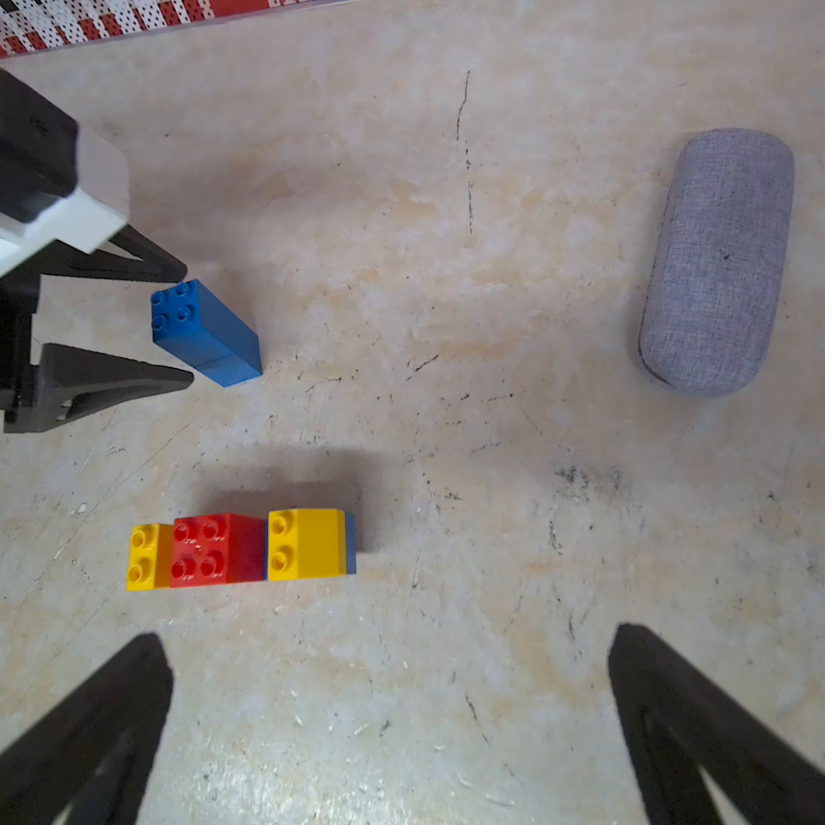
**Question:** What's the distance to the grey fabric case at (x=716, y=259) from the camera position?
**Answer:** 25.7 centimetres

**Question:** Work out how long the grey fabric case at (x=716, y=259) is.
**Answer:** 16.2 centimetres

